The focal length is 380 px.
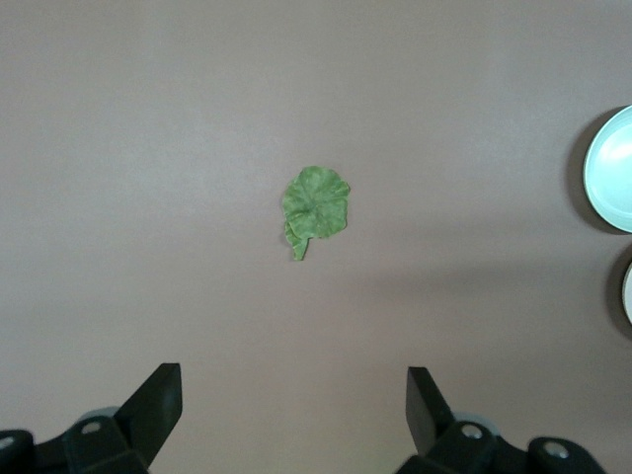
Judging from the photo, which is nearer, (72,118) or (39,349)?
(72,118)

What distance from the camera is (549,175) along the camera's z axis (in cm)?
59.3

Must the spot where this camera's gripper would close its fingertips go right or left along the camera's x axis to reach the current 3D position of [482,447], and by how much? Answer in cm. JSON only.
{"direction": "right", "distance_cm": 5.2}

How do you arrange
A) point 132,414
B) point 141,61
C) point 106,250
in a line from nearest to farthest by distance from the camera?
1. point 132,414
2. point 141,61
3. point 106,250

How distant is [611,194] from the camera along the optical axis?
23.04 inches

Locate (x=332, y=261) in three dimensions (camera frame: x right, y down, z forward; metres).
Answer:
(0.021, 0.032, 0.619)

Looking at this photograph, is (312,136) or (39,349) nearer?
(312,136)

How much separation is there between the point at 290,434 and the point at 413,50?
2.155ft

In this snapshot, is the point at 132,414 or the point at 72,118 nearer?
the point at 132,414

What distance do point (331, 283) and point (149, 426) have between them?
0.506 meters

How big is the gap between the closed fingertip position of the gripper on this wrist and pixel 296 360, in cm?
49.8

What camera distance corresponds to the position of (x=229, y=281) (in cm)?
62.7

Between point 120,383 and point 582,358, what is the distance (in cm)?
78.0

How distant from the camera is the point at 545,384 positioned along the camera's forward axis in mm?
635

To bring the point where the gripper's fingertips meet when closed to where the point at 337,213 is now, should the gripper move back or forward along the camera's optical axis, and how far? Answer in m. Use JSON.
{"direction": "forward", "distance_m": 0.443}

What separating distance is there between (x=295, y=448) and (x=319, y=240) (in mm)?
368

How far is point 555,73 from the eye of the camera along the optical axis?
0.574 metres

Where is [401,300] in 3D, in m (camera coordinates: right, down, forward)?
(0.134, 0.097, 0.624)

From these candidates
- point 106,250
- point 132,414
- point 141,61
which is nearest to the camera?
point 132,414

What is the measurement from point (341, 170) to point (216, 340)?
348 mm

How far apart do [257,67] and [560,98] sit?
0.465 m

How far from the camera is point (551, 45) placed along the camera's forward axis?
569mm

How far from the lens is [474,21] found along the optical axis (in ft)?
1.859

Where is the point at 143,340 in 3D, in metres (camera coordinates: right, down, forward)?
(-0.297, 0.167, 0.644)

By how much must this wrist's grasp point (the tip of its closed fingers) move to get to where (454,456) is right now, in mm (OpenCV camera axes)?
(44, -9, -70)

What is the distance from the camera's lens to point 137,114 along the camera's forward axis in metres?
0.596

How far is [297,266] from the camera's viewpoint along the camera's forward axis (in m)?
0.621
